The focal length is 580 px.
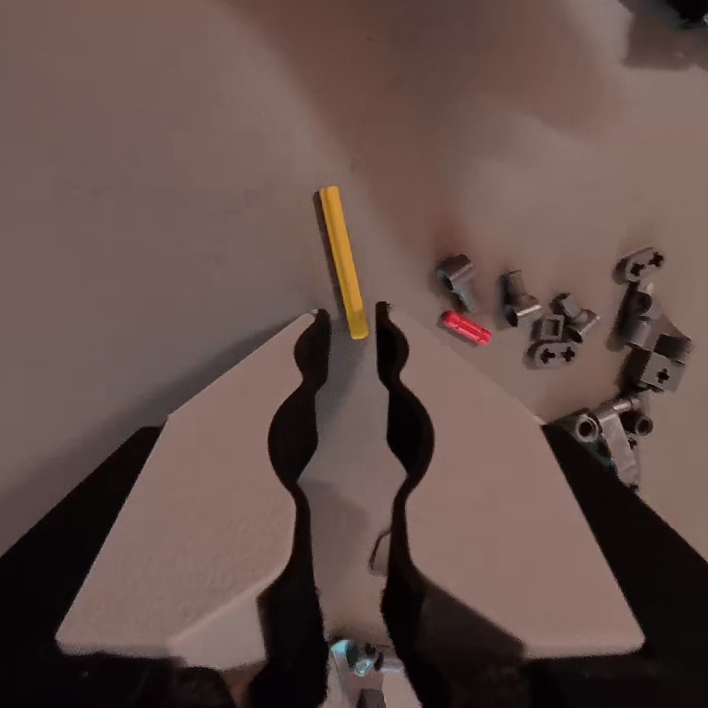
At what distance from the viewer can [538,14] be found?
158 millimetres

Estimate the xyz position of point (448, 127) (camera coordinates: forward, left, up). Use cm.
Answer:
(15.7, -2.5, 6.0)

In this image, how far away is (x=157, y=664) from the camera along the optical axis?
61mm

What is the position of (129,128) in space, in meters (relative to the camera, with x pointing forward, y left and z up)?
(0.134, 0.051, 0.051)

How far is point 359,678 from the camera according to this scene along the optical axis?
18.0 centimetres

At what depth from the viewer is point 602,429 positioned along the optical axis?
17.7 cm

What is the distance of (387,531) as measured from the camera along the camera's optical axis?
175mm

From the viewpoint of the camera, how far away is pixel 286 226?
149 millimetres

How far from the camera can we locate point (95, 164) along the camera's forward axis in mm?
134

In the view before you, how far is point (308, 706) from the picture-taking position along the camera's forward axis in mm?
178

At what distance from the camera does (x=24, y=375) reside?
0.450 ft
